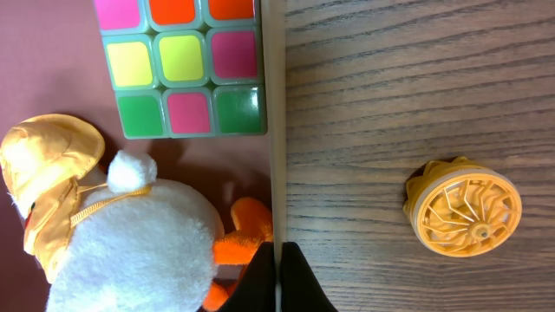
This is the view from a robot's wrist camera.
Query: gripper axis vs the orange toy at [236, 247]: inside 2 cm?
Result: No
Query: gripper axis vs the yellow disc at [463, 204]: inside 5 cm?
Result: No
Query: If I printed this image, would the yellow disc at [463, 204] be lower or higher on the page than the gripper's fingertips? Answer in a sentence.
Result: The yellow disc at [463, 204] is higher in the image.
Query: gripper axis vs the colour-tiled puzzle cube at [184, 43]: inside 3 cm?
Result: No
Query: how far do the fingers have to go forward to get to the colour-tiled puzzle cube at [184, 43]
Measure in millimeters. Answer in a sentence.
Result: The fingertips would draw even with the colour-tiled puzzle cube at [184, 43] after a forward move of 38 mm.
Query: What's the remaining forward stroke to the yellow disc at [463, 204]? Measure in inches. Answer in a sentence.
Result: The fingertips would draw even with the yellow disc at [463, 204] after a forward move of 1.8 in.
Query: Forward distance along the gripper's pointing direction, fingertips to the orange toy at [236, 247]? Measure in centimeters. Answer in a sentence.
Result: The approach-axis offset between the TCP and the orange toy at [236, 247] is 4.0 cm.
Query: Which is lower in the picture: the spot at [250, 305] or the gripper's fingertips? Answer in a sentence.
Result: In the picture, the spot at [250, 305] appears lower than the gripper's fingertips.
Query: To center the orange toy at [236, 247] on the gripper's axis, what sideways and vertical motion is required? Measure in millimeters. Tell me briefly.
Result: Go 20 mm to the left and 32 mm down.
